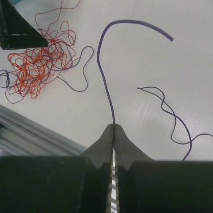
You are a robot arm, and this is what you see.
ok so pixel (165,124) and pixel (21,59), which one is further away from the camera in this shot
Pixel (21,59)
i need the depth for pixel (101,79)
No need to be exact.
Around 43 centimeters
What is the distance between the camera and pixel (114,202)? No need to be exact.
Around 40 centimeters
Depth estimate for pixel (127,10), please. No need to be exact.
Around 42 centimeters
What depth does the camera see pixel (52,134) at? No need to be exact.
Around 46 centimeters
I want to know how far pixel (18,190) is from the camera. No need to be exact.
Around 3 centimeters
